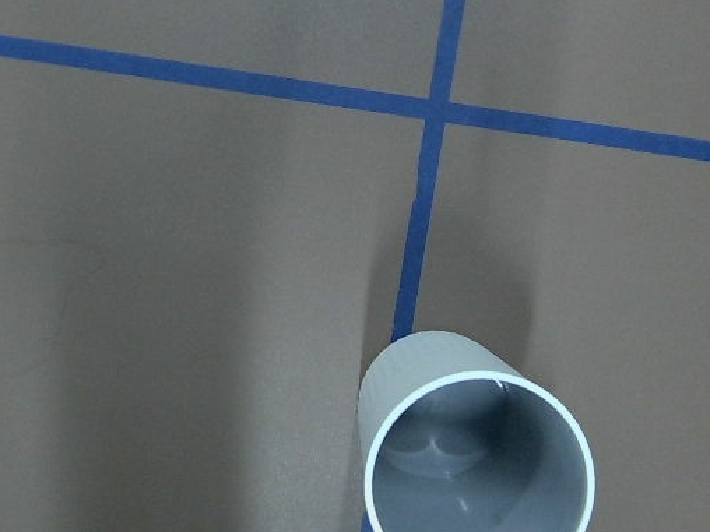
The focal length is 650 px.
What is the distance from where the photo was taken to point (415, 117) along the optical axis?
313 millimetres

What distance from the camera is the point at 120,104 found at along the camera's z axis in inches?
11.99

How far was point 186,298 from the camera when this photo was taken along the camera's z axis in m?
0.32

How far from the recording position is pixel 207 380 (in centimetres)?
31.9

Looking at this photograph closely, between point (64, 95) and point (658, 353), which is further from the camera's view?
point (658, 353)

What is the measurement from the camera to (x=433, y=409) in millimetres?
318

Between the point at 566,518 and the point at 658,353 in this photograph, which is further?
the point at 658,353

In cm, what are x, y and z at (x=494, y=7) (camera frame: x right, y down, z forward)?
(6.7, -12.4, 30.9)

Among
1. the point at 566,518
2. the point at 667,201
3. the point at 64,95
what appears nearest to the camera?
the point at 566,518

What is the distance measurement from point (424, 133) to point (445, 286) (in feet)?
0.25

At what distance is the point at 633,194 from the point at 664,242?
2.8cm

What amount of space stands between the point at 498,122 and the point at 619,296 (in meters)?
0.11

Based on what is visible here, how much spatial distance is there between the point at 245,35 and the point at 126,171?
8.7 cm

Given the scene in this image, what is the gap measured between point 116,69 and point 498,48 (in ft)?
0.60

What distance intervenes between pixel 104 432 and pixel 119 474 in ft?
0.07

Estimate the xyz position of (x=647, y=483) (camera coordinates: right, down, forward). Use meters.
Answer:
(0.148, 0.111, 0.336)

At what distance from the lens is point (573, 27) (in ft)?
1.02

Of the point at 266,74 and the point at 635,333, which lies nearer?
the point at 266,74

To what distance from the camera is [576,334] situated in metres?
0.33

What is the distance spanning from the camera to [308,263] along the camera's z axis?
0.32 m

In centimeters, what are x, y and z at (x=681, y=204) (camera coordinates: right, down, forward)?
(16.1, -3.0, 32.3)

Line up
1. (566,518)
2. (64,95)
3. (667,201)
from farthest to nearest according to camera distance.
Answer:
(667,201) > (64,95) > (566,518)

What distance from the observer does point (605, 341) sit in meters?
0.33
